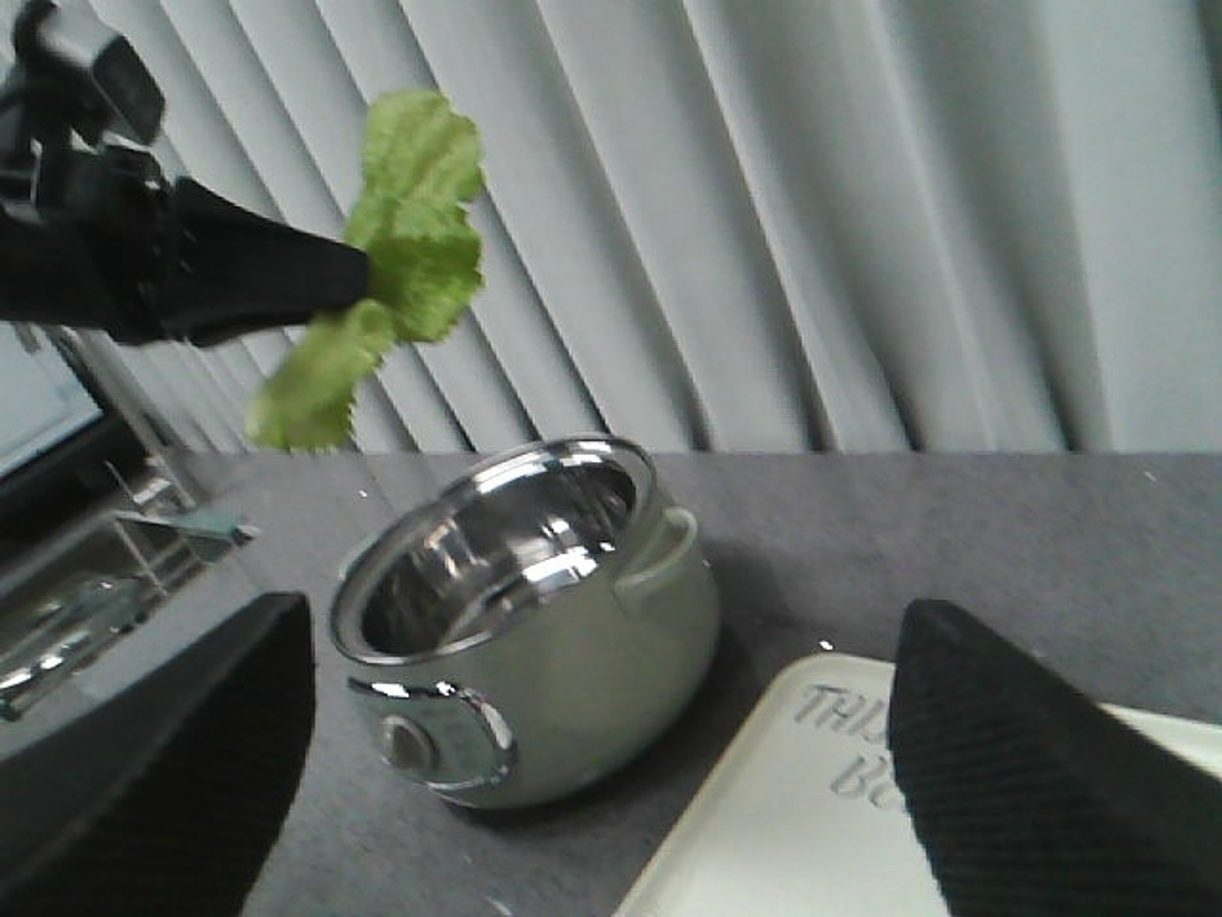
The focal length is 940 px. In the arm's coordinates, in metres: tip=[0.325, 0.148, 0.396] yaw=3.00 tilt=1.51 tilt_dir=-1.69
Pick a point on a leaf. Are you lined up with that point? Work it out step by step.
Leaf: pixel (302, 405)
Spot straight below the gripper: below the picture
Error right in the picture ≈ -0.133 m
Error up in the picture ≈ 0.239 m
Picture right, in the arm's axes = (cos(yaw), sin(yaw)) = (cos(3.00), sin(3.00)) = (-0.990, 0.141)
Picture up, in the arm's axes = (-sin(yaw), cos(yaw)) = (-0.141, -0.990)
Move = error right × picture right + error up × picture up = -0.133 × (-0.990, 0.141) + 0.239 × (-0.141, -0.990) = (0.098, -0.255) m
Goal = tip + move = (0.325, 0.148) + (0.098, -0.255) = (0.423, -0.107) m
Distance to move = √(0.098² + (-0.255)²) = 0.273 m
Lined up (within 0.02 m)? 0.273 ≥ 0.02, so no
